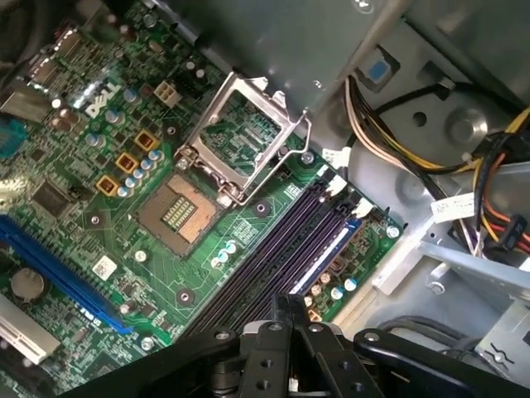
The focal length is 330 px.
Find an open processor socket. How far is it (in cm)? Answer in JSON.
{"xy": [178, 208], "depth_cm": 20.8}
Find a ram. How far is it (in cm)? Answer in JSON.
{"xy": [331, 244], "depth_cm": 19.2}
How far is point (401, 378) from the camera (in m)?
0.097
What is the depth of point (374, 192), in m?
0.220
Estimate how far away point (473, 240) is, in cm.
20.4
